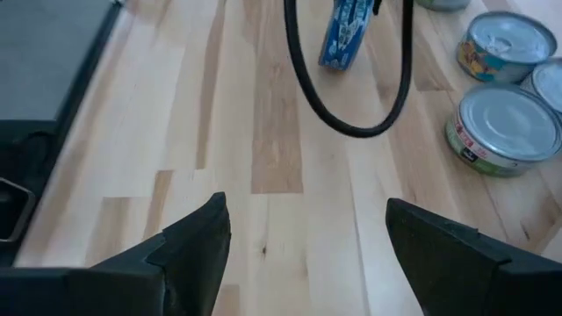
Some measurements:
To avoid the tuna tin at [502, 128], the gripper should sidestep left.
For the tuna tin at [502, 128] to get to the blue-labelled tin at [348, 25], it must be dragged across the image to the left.
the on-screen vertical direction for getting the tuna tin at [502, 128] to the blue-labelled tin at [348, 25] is up
